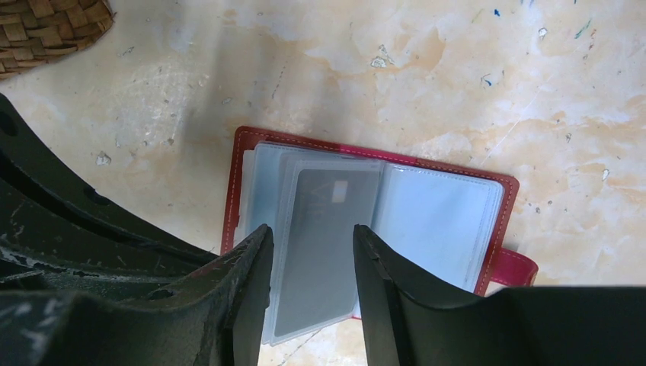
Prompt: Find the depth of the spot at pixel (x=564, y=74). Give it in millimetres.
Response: 170 millimetres.

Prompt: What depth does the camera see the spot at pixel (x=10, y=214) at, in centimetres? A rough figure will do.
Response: 8 centimetres.

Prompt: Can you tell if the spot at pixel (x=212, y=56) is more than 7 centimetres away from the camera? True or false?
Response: True.

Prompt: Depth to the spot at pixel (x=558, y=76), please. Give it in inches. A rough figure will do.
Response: 7 inches.

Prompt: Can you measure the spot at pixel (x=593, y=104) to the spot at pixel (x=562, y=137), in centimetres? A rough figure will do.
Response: 2 centimetres.

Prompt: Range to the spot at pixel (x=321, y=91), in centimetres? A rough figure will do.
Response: 18 centimetres.

